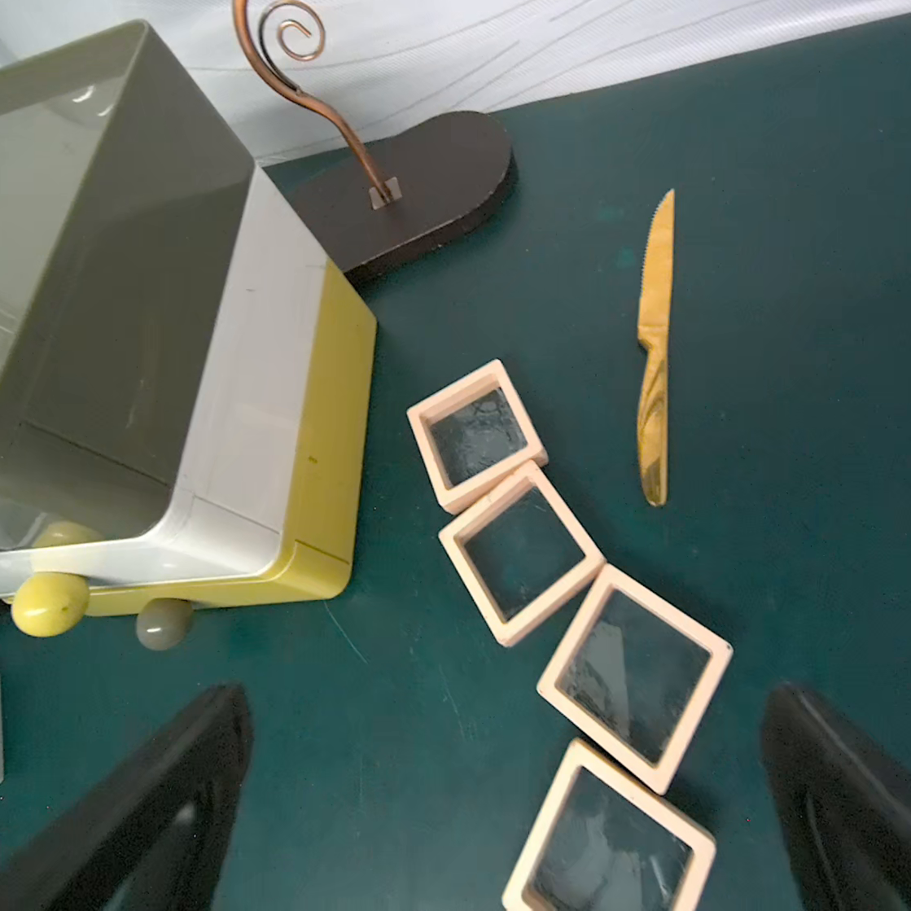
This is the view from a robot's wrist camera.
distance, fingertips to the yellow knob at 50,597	26.4 cm
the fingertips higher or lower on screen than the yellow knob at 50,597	lower
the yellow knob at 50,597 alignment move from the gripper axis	left 20.9 cm / down 9.7 cm
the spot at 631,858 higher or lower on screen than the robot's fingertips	lower
